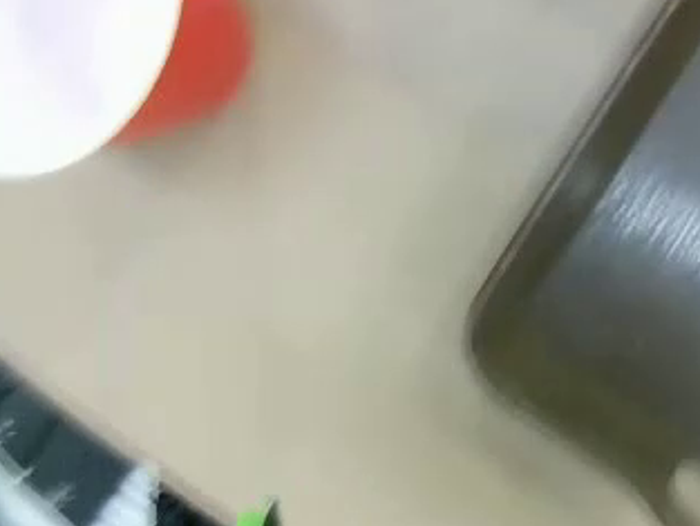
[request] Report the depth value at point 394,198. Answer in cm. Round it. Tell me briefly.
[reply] Point 394,198 has a depth from the camera of 31 cm.
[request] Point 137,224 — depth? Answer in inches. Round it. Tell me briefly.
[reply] The camera is separated from point 137,224 by 13 in.
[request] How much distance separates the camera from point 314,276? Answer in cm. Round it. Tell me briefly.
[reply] Point 314,276 appears at a camera distance of 32 cm.
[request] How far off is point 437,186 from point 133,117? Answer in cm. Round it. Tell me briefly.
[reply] The segment joining point 133,117 and point 437,186 has a length of 12 cm.
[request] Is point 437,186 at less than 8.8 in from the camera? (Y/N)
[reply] N.
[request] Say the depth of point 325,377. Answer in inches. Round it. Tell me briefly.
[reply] The distance from the camera to point 325,377 is 13 in.
